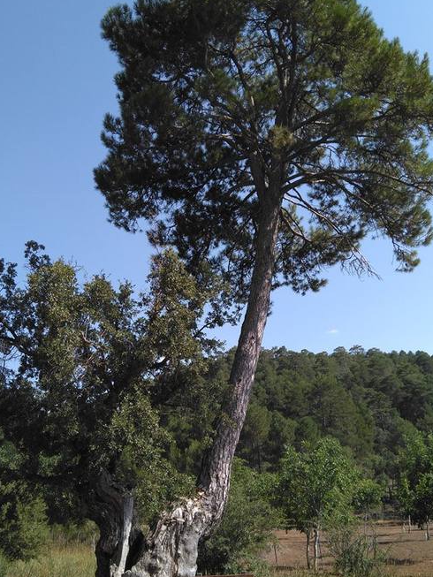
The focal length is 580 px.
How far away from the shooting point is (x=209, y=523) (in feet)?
32.1

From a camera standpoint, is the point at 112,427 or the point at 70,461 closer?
the point at 112,427

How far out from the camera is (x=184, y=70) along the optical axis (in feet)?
40.5

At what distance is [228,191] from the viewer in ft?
44.7

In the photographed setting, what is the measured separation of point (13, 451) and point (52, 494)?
12.3 m

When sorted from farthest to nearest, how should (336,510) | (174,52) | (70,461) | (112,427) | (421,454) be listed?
(421,454) > (336,510) > (174,52) > (70,461) > (112,427)

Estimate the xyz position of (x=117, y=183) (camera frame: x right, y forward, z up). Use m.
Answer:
(-2.10, 12.32, 2.24)

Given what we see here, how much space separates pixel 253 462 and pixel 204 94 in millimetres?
56781

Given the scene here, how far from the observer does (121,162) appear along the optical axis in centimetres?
1223

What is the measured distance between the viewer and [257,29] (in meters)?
12.1

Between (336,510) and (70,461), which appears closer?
(70,461)

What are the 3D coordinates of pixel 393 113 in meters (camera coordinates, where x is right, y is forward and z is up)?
(3.45, 11.45, 3.42)

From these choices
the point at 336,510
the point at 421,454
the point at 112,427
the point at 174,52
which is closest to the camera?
the point at 112,427

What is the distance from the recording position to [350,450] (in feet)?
201

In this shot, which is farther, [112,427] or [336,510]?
[336,510]

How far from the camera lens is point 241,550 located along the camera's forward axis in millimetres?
12621

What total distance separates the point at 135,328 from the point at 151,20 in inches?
266

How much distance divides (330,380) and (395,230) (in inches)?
2617

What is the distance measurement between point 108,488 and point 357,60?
9.02 metres

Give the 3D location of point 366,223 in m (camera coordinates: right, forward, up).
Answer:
(3.51, 13.81, 1.54)

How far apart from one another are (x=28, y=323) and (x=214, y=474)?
4.08 metres

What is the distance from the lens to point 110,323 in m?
9.25

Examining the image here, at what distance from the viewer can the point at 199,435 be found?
38.6ft
